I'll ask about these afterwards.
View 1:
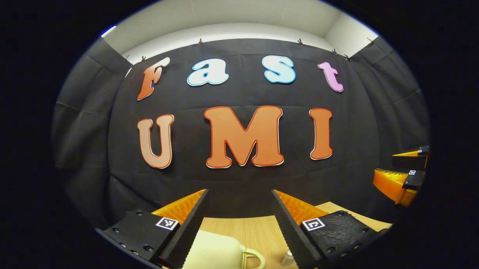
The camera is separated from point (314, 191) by 605 millimeters.
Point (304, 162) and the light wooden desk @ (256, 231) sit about 496 millimeters from each other.
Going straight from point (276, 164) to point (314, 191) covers 356 millimeters.
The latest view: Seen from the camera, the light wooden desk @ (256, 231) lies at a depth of 456 millimeters.
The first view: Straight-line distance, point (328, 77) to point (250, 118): 647 millimeters.
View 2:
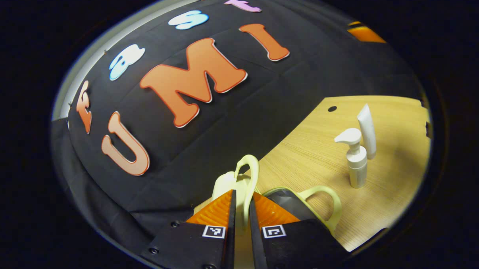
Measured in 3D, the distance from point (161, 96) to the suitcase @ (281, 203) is 605 millimeters.
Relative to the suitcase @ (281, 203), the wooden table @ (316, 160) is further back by 85 millimeters.
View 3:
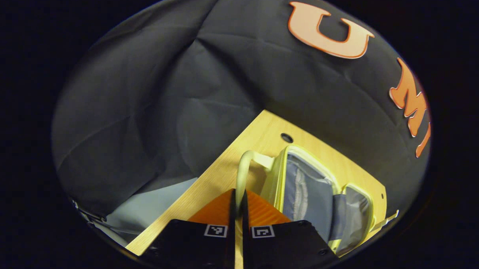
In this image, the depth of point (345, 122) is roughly 379 millimeters.
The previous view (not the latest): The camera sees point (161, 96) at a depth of 420 millimeters.
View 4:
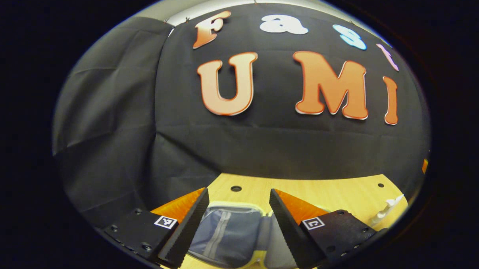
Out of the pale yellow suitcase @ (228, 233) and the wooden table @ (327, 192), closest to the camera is the pale yellow suitcase.
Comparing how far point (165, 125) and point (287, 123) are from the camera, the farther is point (165, 125).
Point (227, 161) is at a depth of 687 millimeters.
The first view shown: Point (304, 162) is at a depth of 612 millimeters.
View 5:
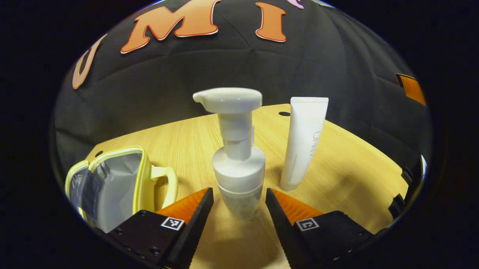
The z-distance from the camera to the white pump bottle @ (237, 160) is 96 millimeters.
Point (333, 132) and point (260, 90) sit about 369 millimeters from each other.
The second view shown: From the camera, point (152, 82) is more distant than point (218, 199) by 276 millimeters.
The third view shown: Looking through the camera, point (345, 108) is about 344 millimeters away.
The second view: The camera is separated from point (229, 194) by 130 millimeters.
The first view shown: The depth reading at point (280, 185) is 594 millimeters.
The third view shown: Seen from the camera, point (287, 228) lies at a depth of 57 millimeters.
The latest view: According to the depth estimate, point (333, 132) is 364 millimeters from the camera.
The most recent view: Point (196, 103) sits 475 millimeters from the camera.
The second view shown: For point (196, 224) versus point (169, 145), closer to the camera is point (196, 224).
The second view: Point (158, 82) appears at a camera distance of 399 millimeters.
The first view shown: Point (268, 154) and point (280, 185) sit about 210 millimeters from each other.
